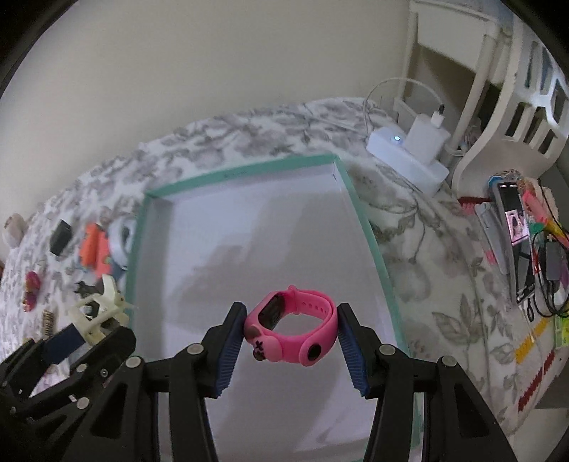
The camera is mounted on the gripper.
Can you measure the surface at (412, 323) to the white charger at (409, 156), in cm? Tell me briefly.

approx 19.8 cm

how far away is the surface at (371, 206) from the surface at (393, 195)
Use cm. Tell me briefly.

Roughly 3.7 cm.

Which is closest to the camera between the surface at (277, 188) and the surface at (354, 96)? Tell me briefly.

Should be the surface at (277, 188).

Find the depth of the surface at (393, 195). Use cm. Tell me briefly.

23.5 cm.

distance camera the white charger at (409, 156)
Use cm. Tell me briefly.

About 22.7 cm from the camera.

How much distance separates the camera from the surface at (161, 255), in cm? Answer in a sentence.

It's about 21.0 cm away.

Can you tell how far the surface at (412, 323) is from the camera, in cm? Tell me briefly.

16.8 cm, roughly.

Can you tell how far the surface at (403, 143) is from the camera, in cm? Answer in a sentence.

The camera is 22.7 cm from the surface at (403, 143).

